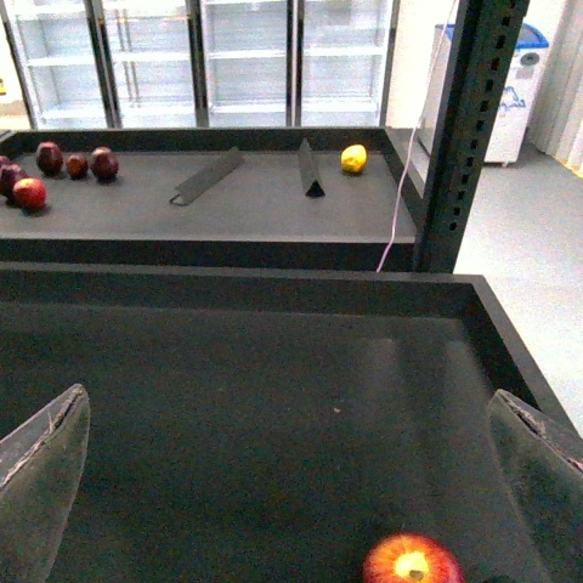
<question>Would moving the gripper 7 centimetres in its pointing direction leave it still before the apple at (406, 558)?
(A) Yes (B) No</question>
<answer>(A) Yes</answer>
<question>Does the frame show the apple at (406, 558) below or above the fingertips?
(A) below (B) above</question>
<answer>(A) below</answer>
